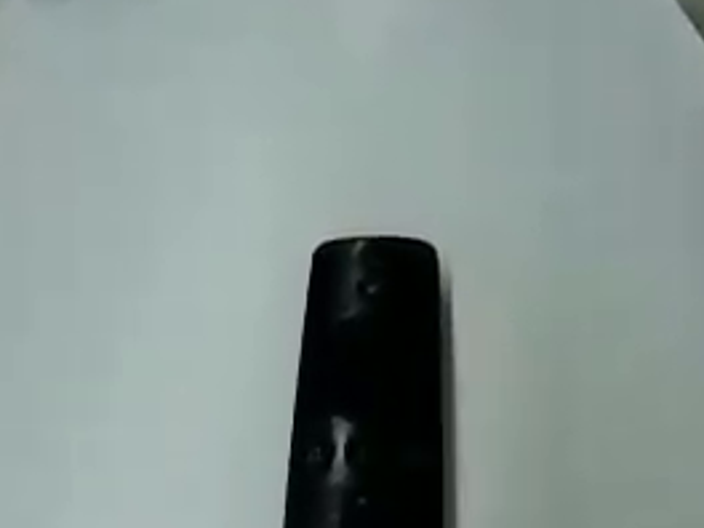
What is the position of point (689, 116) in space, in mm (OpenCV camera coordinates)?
(164, -82, 240)

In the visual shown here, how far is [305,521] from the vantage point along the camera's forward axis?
0.363ft

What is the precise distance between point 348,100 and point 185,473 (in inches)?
6.50

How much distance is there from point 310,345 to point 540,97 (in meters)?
0.171

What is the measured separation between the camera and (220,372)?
0.160 m

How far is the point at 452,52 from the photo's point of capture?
0.861 ft

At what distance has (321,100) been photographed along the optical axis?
0.238 m

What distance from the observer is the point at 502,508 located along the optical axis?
0.133 meters

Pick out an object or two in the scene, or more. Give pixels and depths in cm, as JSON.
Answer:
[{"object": "long black remote control", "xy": [358, 516], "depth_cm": 10.8}, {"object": "white table", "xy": [17, 286], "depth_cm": 18.4}]

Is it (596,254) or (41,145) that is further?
(41,145)

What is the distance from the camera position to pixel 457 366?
159 millimetres

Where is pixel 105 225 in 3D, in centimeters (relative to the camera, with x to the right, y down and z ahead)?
(-9.2, -1.8, 19.9)

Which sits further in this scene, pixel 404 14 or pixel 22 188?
pixel 404 14

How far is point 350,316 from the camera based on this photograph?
0.136 meters

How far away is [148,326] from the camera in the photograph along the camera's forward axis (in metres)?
0.170

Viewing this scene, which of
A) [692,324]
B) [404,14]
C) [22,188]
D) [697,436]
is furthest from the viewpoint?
[404,14]

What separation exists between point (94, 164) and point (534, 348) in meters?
0.187

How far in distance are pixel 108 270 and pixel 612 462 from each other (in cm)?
17.4
